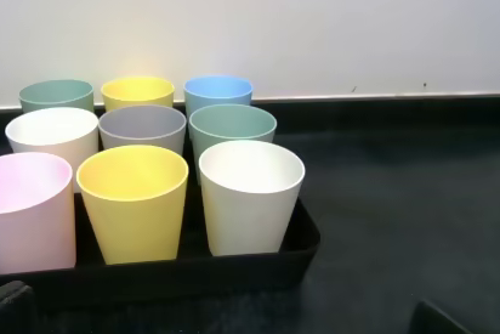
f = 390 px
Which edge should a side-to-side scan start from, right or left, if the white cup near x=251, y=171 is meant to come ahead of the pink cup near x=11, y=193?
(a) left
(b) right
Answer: (b)
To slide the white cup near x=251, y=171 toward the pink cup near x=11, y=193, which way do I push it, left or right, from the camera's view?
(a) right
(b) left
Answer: (b)
